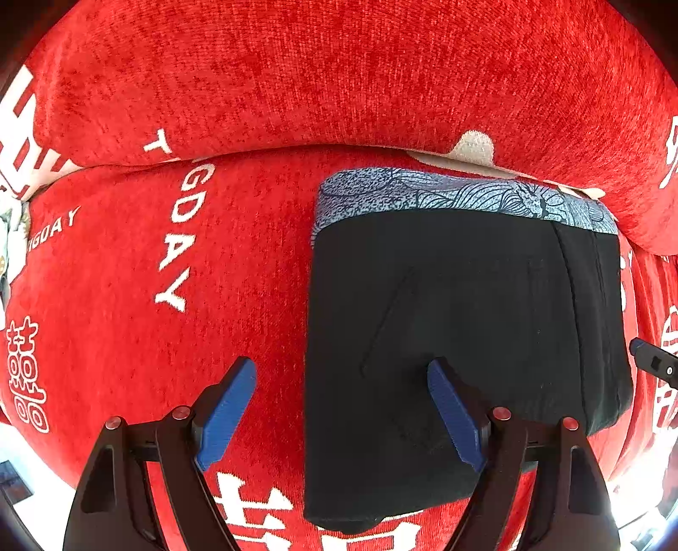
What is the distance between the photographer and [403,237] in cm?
12.8

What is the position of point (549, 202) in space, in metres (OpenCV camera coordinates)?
(0.144, -0.060, 0.130)

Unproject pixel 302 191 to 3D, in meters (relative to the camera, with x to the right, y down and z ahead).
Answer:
(-0.031, -0.078, 0.197)

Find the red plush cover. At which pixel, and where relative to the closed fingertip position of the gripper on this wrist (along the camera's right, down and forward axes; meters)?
(127, 263), offset (-0.200, -0.058, 0.052)

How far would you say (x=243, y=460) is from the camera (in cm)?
14.9

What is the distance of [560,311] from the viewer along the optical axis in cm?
11.8

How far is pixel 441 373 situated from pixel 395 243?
0.066m

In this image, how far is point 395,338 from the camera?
0.117 m

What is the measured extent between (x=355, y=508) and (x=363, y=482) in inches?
0.63

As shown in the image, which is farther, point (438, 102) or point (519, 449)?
point (438, 102)

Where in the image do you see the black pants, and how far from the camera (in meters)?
(466,322), 0.118 meters

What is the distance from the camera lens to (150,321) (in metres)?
0.171

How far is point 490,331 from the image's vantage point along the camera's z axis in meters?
0.116

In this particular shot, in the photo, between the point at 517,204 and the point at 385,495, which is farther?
the point at 517,204

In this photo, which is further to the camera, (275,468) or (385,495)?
(275,468)

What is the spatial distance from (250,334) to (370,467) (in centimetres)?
11.5

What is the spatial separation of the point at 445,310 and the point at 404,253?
0.035 m

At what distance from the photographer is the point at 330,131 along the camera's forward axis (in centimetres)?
16.4

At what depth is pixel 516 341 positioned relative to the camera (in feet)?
0.375
